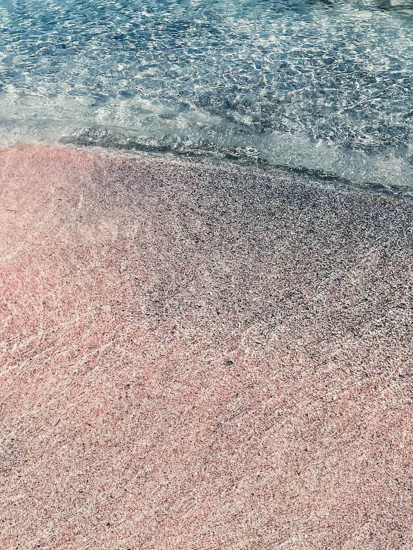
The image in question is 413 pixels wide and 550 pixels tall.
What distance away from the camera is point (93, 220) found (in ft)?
26.6

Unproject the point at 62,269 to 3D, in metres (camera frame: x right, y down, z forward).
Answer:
(-1.40, -0.05, 7.39)

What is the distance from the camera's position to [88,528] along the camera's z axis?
5.19 meters

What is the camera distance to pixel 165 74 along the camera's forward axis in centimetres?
1149

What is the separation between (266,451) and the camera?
561 centimetres

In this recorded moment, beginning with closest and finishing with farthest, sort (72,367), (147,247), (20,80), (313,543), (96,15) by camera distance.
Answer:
1. (313,543)
2. (72,367)
3. (147,247)
4. (20,80)
5. (96,15)

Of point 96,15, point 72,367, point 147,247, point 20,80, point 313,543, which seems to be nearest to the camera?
point 313,543

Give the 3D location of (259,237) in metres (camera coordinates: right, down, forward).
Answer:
(0.55, -0.39, 7.80)

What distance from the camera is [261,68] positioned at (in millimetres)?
11534

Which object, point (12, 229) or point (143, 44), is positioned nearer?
point (12, 229)

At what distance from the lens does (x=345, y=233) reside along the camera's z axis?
783cm

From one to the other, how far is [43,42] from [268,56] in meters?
3.90

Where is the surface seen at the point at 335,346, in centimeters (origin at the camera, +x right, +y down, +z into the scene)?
(111, 61, 646)

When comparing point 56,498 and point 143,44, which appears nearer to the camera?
point 56,498

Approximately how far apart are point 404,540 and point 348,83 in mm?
7577

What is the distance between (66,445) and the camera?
18.9 ft

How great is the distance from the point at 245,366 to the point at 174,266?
5.04 ft

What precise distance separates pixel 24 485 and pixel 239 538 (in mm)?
1589

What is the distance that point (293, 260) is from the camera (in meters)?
7.46

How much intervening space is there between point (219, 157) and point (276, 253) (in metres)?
2.24

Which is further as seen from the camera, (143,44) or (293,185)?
(143,44)

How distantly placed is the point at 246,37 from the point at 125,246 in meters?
6.31

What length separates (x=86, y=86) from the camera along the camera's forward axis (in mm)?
11225
